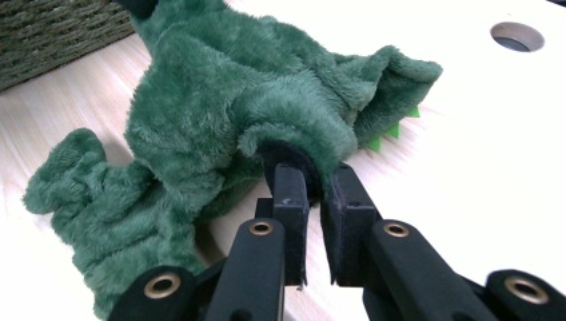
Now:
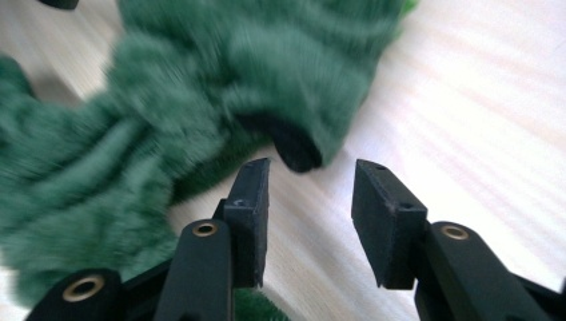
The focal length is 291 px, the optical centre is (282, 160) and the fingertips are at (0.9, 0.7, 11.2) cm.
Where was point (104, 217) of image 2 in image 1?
[149, 255]
